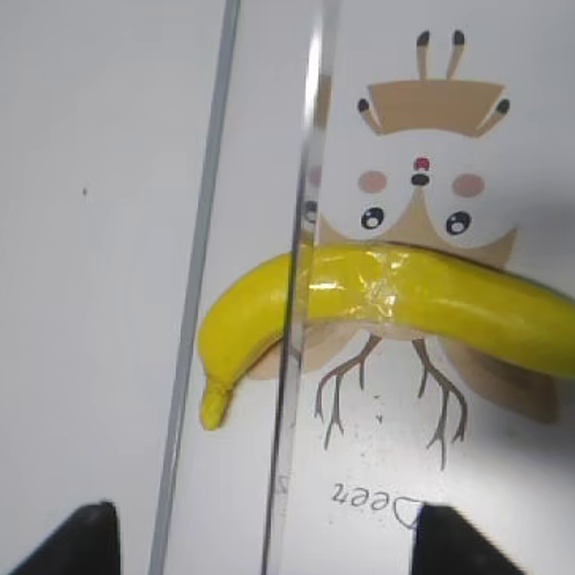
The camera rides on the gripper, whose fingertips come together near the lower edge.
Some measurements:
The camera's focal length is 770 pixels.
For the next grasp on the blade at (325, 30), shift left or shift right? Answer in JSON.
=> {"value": "right"}
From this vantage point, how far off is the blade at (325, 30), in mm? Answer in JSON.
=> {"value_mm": 354}
